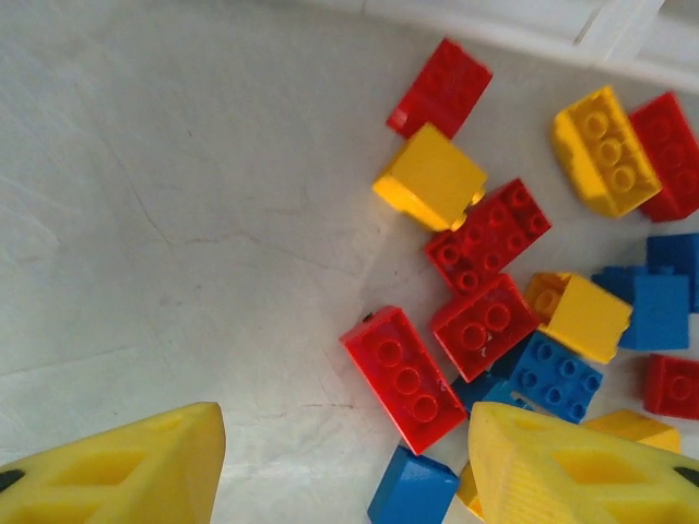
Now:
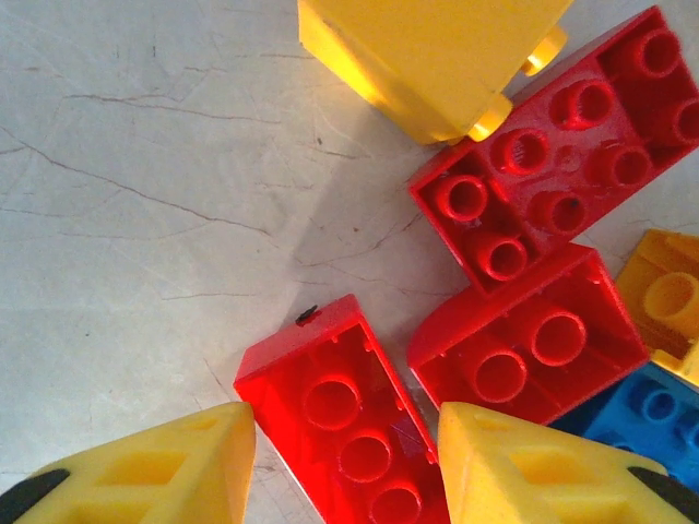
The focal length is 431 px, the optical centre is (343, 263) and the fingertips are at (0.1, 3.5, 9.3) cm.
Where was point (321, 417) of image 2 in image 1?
[387, 358]
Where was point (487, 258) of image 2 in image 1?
[460, 281]
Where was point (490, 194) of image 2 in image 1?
[460, 253]
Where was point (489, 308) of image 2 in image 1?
[464, 303]
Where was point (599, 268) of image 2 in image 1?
[509, 283]
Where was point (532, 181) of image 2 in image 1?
[477, 247]
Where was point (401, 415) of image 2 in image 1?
[424, 359]
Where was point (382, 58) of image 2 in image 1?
[414, 194]
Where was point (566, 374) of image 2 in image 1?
[503, 335]
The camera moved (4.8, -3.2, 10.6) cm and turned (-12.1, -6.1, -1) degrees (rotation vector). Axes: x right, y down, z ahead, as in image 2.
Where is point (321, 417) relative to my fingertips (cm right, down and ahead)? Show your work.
Same point in image 1: (387, 358)
Lens distortion: small
With the camera's turn undone = (387, 358) rotated by (12.1, 6.1, 1) degrees = (432, 267)
Parallax in y = 267 - 417 = -150 px
Pixels from centre = 267 - 263 = 4 px
Depth = (focal length * move down - pixels from centre * move ahead) / parallax = (431 * (-3.2) - 4 * 10.6) / (-150) = (-1379.2 - 42.4) / (-150) = -1421.6 / (-150) = 9.5 cm
Right of the camera = (x - centre x) * depth / focal length = (321 - 343) * 9.5 / 431 = -0.5 cm
Down from the camera = (y - centre y) * depth / focal length = (417 - 263) * 9.5 / 431 = 3.4 cm
From the fingertips = (right, down, depth) - fingertips = (-0.5, 3.4, 9.5) - (0.1, 3.5, 9.3) = (-0.6, -0.1, 0.2) cm
Would closing now pinch that exact spot? yes
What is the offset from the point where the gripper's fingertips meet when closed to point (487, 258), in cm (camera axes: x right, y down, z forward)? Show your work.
Same point in image 1: (460, 281)
Lens distortion: small
With the camera's turn undone = (460, 281) rotated by (12.1, 6.1, 1) degrees = (514, 191)
Parallax in y = 191 - 258 = -67 px
Pixels from centre = 191 - 263 = -72 px
Depth = (focal length * move down - pixels from centre * move ahead) / parallax = (431 * (-3.2) - (-72) * 10.6) / (-67) = (-1379.2 - (-763.2)) / (-67) = -616 / (-67) = 9.2 cm
Right of the camera = (x - centre x) * depth / focal length = (487 - 343) * 9.2 / 431 = 3.1 cm
Down from the camera = (y - centre y) * depth / focal length = (258 - 263) * 9.2 / 431 = -0.1 cm
From the fingertips = (right, down, depth) - fingertips = (3.1, -0.1, 9.2) - (0.1, 3.5, 9.3) = (3.0, -3.6, -0.1) cm
Would closing now pinch that exact spot? no
